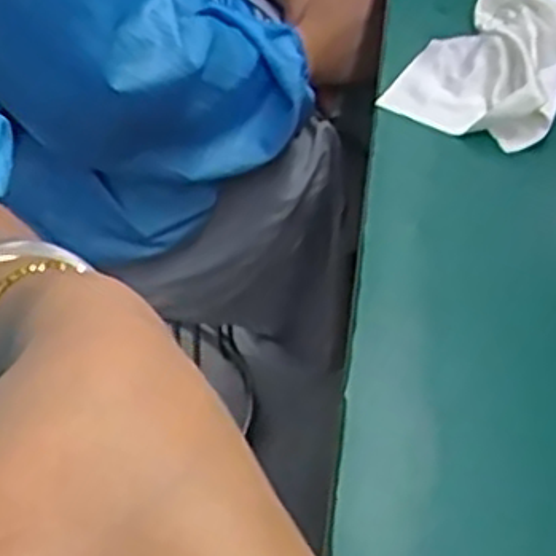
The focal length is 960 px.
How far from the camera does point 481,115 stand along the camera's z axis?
20.93 inches

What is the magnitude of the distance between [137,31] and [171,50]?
0.025 metres

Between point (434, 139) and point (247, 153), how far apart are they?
0.256 m

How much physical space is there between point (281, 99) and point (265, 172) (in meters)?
0.097

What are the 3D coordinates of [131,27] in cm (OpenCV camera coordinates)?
(-9.6, -16.4, 62.5)

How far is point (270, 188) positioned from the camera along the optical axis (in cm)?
82.5

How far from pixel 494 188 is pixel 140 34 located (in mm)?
255

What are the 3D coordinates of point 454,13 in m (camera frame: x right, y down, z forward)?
(0.113, -0.169, 0.613)

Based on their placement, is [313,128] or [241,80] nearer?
[241,80]

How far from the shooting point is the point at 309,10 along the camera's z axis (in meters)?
0.837

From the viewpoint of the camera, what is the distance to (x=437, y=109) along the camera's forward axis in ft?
1.785

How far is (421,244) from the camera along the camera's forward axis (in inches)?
22.48

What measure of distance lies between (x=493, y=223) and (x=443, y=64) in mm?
98

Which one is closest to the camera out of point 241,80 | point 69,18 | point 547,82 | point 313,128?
point 547,82

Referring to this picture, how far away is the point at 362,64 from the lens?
2.553ft

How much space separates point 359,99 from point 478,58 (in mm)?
253

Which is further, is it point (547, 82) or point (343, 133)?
point (343, 133)

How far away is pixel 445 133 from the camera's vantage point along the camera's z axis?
1.749 feet

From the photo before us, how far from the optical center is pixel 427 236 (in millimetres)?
563

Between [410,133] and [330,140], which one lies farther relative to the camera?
[330,140]

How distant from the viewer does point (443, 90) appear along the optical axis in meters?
0.551

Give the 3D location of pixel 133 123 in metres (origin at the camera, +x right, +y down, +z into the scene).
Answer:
(-0.096, -0.102, 0.633)

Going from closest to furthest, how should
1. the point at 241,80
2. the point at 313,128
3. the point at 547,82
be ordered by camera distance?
the point at 547,82 → the point at 241,80 → the point at 313,128
